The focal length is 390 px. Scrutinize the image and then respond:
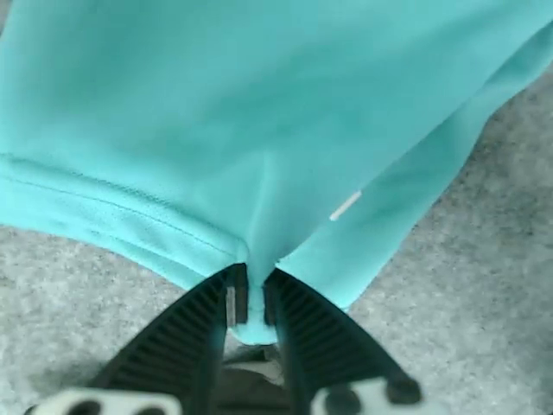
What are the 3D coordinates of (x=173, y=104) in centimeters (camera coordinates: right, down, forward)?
(-3.4, -3.5, 13.2)

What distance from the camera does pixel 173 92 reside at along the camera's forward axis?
0.131 meters

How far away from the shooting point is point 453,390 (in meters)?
0.219

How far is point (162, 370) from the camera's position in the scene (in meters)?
0.085

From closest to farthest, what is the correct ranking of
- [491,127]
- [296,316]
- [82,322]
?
[296,316] < [491,127] < [82,322]

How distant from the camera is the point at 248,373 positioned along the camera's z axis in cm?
18.2

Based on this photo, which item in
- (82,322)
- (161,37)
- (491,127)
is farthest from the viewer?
(82,322)

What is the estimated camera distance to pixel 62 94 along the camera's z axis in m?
0.127

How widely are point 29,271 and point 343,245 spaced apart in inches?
5.11

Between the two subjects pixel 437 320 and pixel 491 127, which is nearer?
pixel 491 127

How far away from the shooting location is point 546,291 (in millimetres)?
192

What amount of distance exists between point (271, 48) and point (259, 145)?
1.26 inches

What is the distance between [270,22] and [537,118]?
0.355 feet

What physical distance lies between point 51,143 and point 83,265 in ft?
0.181

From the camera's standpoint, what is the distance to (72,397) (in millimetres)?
72

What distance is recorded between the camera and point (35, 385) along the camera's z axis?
0.191 metres

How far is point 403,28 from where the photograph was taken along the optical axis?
130 mm

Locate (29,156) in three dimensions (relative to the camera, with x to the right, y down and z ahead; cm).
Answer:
(-8.4, -1.8, 13.4)

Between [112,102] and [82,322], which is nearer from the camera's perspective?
[112,102]

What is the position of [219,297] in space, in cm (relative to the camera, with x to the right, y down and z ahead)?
(-1.6, 2.6, 11.4)

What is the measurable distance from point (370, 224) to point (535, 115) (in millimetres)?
75

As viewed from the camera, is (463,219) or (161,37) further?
(463,219)

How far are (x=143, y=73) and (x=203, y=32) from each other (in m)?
0.024
